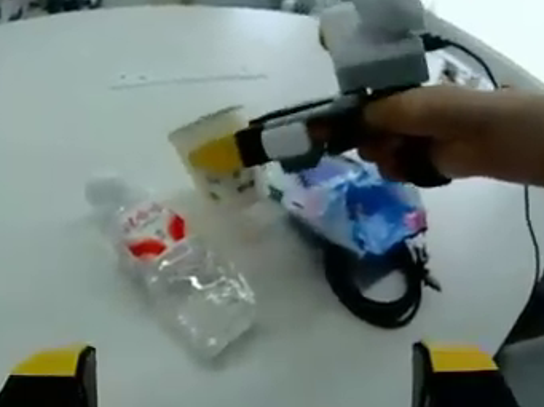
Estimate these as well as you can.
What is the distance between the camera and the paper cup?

11.1 inches

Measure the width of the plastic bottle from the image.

1.9 inches

